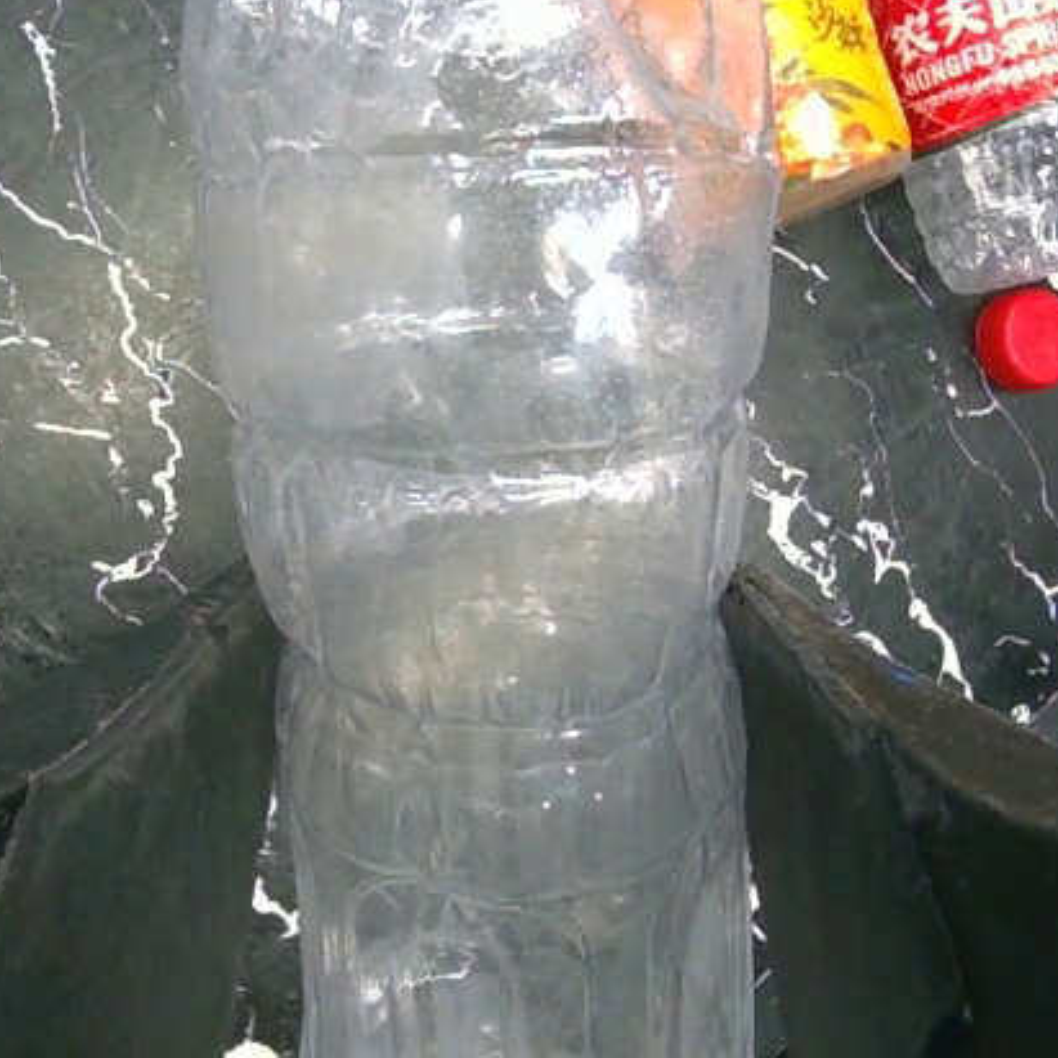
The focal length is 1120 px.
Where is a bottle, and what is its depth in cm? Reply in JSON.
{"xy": [474, 47], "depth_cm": 10.1}
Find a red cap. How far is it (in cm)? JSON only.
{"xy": [1028, 325], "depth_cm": 34.7}
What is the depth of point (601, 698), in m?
0.116
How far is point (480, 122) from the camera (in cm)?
10.1
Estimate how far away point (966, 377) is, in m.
0.354
